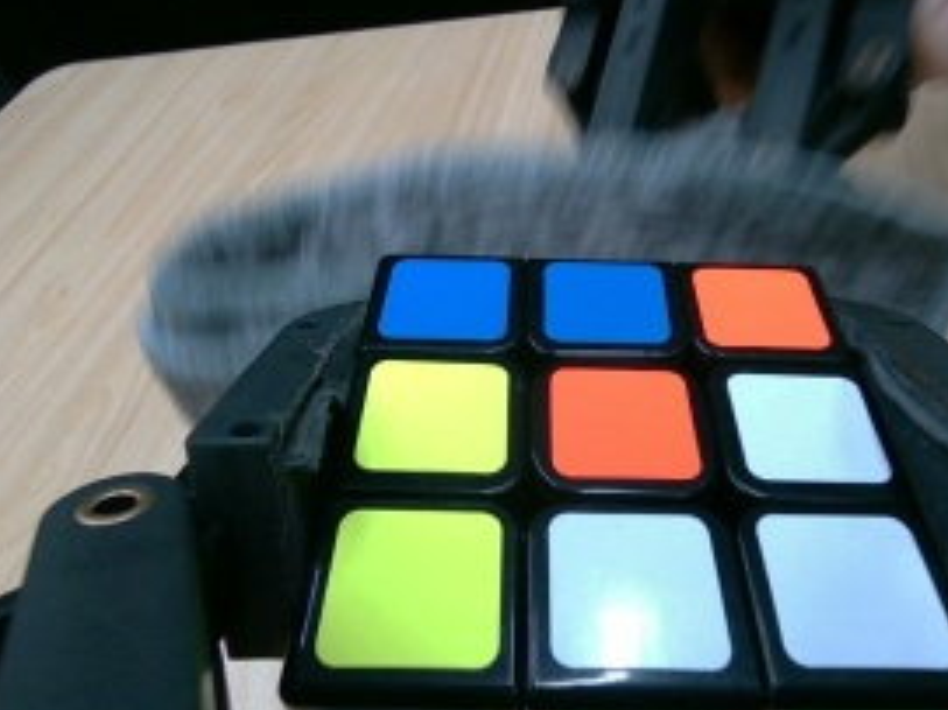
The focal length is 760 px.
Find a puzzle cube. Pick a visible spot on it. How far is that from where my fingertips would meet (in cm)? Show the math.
Where the fingertips would meet: pixel (613, 388), depth ≈ 11.2 cm
Puzzle cube: pixel (627, 463), depth ≈ 8.0 cm
Forward = object depth − fingertip depth = 8.0 − 11.2 = -3.2 cm
Right of the fingertips ≈ -0.1 cm
Down from the fingertips ≈ 0.7 cm
Straight-line distance = √(forward² + right² + down²) = √((-3.2)² + (-0.1)² + 0.7²) = 3.3 cm
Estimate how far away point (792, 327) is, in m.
0.094
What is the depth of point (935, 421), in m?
0.078
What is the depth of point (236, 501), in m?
0.072
